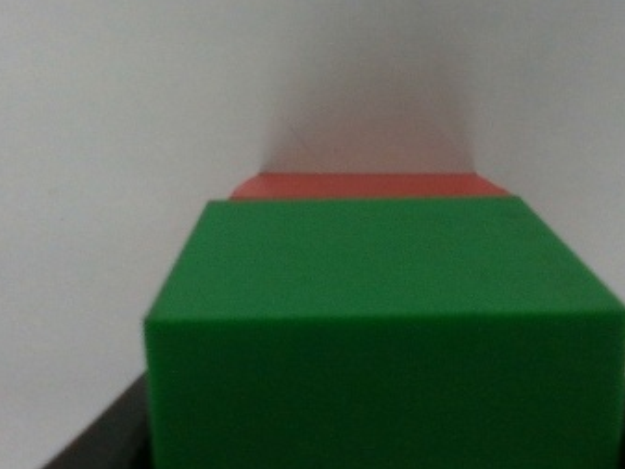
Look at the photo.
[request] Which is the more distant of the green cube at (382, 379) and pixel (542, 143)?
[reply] pixel (542, 143)
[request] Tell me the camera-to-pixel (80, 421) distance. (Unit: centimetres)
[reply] 19.2 cm
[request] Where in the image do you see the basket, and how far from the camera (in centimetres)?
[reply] I can't find the basket in this picture.
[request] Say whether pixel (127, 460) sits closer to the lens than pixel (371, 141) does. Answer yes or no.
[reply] yes
